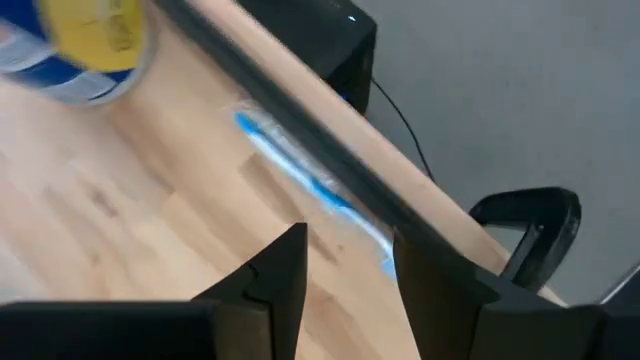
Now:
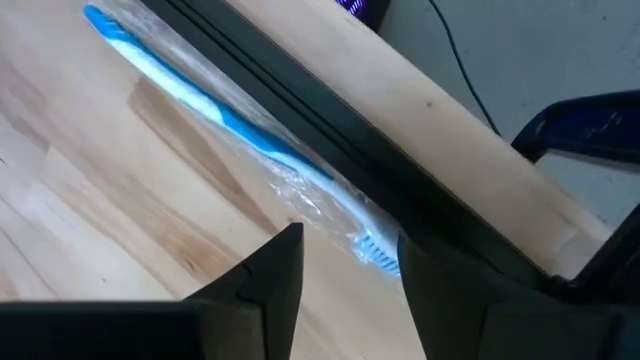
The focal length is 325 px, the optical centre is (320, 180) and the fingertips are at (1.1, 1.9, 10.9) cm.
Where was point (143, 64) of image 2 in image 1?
[264, 147]
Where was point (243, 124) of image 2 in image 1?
[322, 189]
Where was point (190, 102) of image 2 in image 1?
[289, 171]
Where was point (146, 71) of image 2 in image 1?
[266, 151]
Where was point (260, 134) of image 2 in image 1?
[329, 194]
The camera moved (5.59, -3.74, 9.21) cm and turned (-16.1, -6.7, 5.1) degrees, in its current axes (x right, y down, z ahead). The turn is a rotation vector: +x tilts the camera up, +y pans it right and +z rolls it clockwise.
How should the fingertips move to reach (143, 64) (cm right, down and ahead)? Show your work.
Match in image 1: (264, 147)
Lens distortion: small
Corrected for the turn = (264, 147) rotated by (16.1, 6.7, -5.1) degrees = (293, 54)
Shift in x = 293 - 143 = 150 px
Pixels from centre = 293 - 320 = -27 px
Depth = (focal length * move right - pixels from centre * move ahead) / shift = (325 * 5.59 - (-27) * 9.21) / 150 = (1816.75 - (-248.67)) / 150 = 2065.42 / 150 = 13.8 cm
Right of the camera = (x - centre x) * depth / focal length = (143 - 320) * 13.8 / 325 = -7.5 cm
Down from the camera = (y - centre y) * depth / focal length = (64 - 180) * 13.8 / 325 = -4.9 cm
Offset = (right, down, depth) - fingertips = (-7.5, -4.9, 13.8) - (1.1, 1.9, 10.9) = (-8.6, -6.8, 2.9) cm
Is that point where the fingertips would close? no
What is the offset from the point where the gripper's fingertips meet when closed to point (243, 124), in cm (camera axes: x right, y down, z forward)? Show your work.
Match in image 1: (322, 189)
Lens distortion: small
Corrected for the turn = (322, 189) rotated by (16.1, 6.7, -5.1) degrees = (358, 94)
Shift in x = 358 - 243 = 115 px
Pixels from centre = 358 - 320 = 38 px
Depth = (focal length * move right - pixels from centre * move ahead) / shift = (325 * 5.59 - 38 * 9.21) / 115 = (1816.75 - 349.98) / 115 = 1466.77 / 115 = 12.8 cm
Right of the camera = (x - centre x) * depth / focal length = (243 - 320) * 12.8 / 325 = -3.0 cm
Down from the camera = (y - centre y) * depth / focal length = (124 - 180) * 12.8 / 325 = -2.2 cm
Offset = (right, down, depth) - fingertips = (-3.0, -2.2, 12.8) - (1.1, 1.9, 10.9) = (-4.1, -4.1, 1.9) cm
Is that point where the fingertips would close? no
